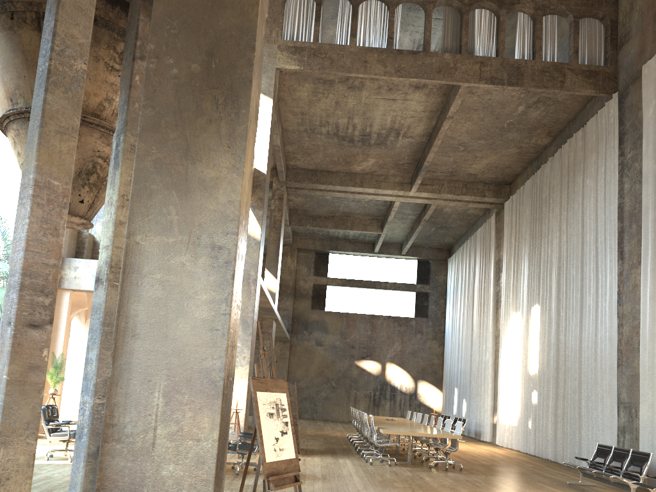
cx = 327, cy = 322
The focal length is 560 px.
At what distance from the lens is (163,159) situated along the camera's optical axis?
5583mm

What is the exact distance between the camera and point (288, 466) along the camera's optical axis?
5.54 metres

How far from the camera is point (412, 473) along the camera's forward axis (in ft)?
36.0

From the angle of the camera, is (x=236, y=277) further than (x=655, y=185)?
No

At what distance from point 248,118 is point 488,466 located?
1031cm

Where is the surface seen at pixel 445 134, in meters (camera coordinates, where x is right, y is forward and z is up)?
(3.53, 16.89, 5.64)

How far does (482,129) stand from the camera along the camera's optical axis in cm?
1642

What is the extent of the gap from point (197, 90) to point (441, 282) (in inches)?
985

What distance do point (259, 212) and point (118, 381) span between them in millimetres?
7903

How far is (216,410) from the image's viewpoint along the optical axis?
17.4 feet

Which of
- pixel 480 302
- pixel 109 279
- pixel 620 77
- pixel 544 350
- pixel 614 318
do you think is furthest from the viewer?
pixel 480 302

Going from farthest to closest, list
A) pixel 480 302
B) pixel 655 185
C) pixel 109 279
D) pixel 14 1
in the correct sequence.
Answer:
pixel 480 302 > pixel 655 185 > pixel 14 1 > pixel 109 279

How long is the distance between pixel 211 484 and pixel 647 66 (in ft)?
39.5

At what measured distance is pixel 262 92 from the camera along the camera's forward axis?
12946 millimetres

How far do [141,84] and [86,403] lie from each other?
3907 millimetres

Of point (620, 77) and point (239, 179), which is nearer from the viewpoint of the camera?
point (239, 179)

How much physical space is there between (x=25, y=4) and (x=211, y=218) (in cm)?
433

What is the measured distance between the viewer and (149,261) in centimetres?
546

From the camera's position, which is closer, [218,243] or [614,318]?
[218,243]

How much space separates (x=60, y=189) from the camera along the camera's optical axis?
490 cm

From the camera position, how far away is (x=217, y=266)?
17.9ft

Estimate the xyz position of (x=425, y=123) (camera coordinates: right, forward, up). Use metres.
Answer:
(2.84, 16.36, 5.76)

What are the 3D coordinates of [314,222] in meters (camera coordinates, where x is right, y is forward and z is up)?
(-0.63, 25.67, 4.54)
